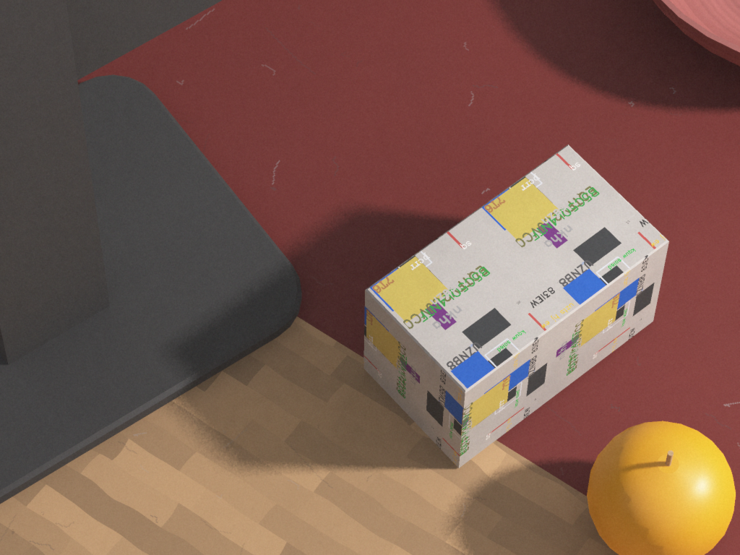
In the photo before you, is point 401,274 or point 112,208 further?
point 112,208

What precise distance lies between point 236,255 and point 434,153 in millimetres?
115

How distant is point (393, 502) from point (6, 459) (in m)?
0.175

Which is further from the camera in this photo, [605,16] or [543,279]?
[605,16]

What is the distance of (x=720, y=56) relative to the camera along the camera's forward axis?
1.310 metres

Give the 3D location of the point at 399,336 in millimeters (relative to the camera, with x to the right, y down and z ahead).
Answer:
(13, 26, 1193)

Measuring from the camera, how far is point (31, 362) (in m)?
1.245

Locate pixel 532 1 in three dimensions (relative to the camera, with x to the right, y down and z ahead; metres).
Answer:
(0.082, -0.139, 1.366)

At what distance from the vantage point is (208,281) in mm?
1268

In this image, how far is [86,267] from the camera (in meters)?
1.222

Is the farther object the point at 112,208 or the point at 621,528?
the point at 112,208

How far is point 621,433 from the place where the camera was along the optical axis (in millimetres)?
1193

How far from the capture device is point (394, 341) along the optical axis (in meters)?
1.202

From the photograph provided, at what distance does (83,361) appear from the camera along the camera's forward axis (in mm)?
1246

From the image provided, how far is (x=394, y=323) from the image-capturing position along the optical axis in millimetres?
1189

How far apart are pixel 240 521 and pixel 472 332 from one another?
0.450 ft

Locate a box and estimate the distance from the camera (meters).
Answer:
(512, 304), 1.191 meters

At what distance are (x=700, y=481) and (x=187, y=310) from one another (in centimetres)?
25.6
